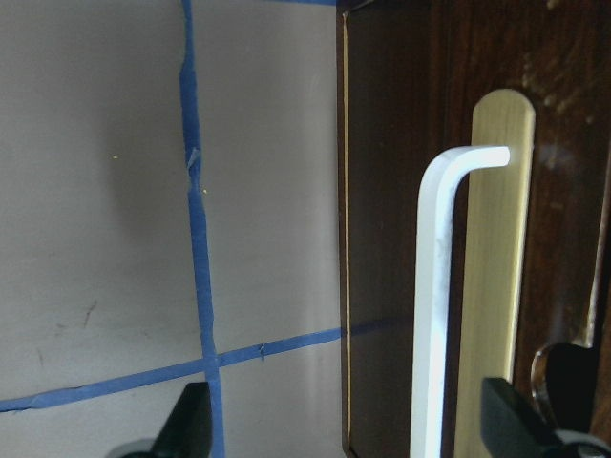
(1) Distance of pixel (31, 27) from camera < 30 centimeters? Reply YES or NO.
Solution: YES.
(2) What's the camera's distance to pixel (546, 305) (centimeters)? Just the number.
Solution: 16.1
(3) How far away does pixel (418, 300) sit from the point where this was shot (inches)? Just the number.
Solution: 7.0
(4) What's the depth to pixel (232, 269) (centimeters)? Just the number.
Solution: 30.3
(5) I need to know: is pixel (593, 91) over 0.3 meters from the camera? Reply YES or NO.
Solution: NO.
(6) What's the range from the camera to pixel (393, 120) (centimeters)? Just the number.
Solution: 24.3
